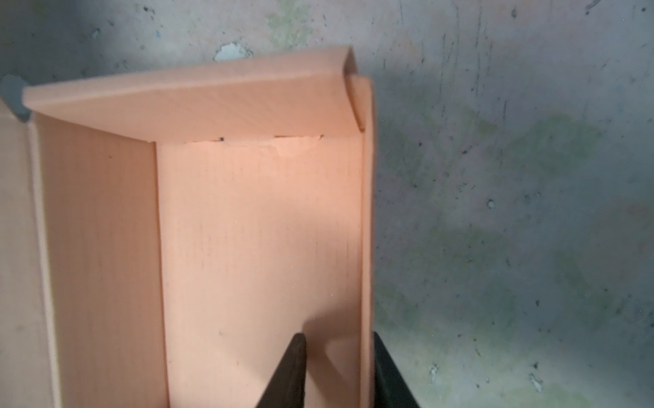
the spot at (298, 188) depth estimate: 10 centimetres
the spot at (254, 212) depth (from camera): 10 centimetres
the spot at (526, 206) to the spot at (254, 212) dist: 14 centimetres
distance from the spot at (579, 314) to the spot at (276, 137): 18 centimetres
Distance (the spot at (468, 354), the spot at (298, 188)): 13 centimetres
